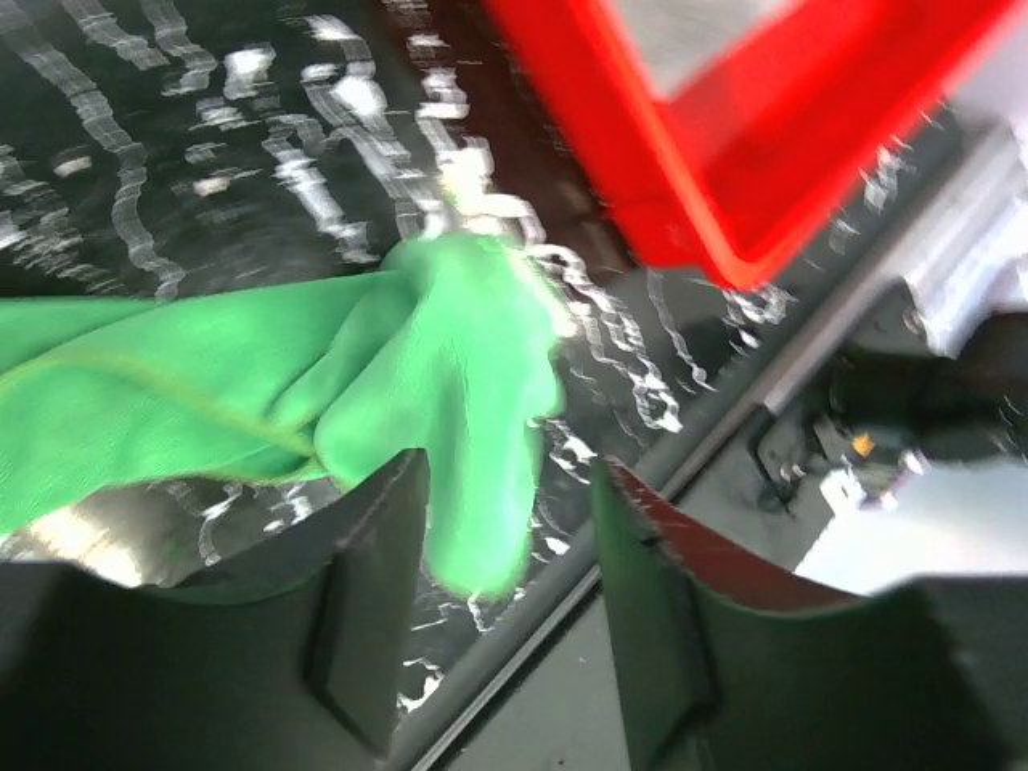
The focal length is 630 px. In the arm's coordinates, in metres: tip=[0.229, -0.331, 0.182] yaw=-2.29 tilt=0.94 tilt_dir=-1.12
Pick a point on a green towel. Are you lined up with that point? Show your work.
Green towel: at (297, 381)
Going straight down, the gripper lands at: (385, 435)
Error right in the picture ~ -0.025 m
Error up in the picture ~ 0.019 m
Picture right, in the arm's axes = (cos(yaw), sin(yaw)) = (cos(-2.29), sin(-2.29)) = (-0.659, -0.752)
Picture up, in the arm's axes = (-sin(yaw), cos(yaw)) = (0.752, -0.659)
Move = error right * picture right + error up * picture up = -0.025 * (-0.659, -0.752) + 0.019 * (0.752, -0.659) = (0.031, 0.006) m
New position = tip + move = (0.229, -0.331) + (0.031, 0.006) = (0.260, -0.325) m
Length of the move = sqrt(0.031**2 + 0.006**2) = 0.032 m
Lined up (within 0.02 m)? 0.032 >= 0.02, so no
